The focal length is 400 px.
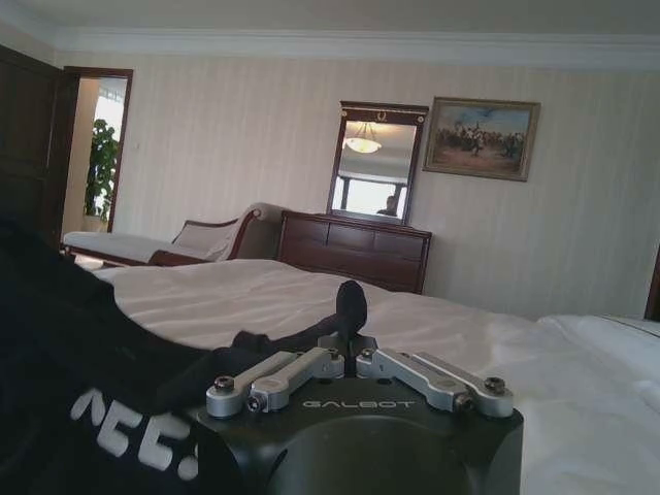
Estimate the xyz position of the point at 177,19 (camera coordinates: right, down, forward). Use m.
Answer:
(-1.364, -2.152, 3.698)

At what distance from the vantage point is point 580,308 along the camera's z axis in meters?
3.027

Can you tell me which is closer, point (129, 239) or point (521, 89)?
point (521, 89)

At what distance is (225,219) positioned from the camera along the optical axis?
3888 millimetres

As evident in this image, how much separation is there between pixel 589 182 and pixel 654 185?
40.9 cm

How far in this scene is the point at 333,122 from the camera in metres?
3.565

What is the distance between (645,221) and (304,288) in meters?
2.998

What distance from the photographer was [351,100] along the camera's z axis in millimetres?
3516

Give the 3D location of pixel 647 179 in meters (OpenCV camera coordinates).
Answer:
(2.328, -0.517, 2.890)

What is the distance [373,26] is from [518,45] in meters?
1.146

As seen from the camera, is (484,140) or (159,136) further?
(159,136)

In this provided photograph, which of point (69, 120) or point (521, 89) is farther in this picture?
point (69, 120)

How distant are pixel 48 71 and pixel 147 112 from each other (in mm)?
1172

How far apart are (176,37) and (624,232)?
169.45 inches

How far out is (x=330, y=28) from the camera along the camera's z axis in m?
3.427

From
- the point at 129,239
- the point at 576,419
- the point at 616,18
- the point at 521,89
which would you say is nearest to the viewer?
the point at 576,419

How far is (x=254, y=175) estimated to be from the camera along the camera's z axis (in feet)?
12.446

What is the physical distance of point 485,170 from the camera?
126.09 inches

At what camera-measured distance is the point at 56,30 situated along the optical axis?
4.361 metres

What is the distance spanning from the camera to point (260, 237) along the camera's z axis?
3.225 metres

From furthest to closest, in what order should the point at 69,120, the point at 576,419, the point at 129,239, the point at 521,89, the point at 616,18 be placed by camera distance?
the point at 69,120
the point at 129,239
the point at 521,89
the point at 616,18
the point at 576,419

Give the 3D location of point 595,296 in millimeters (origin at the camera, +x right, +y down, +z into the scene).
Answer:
(2023, 339, 2994)

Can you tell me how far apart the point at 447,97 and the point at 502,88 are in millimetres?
425
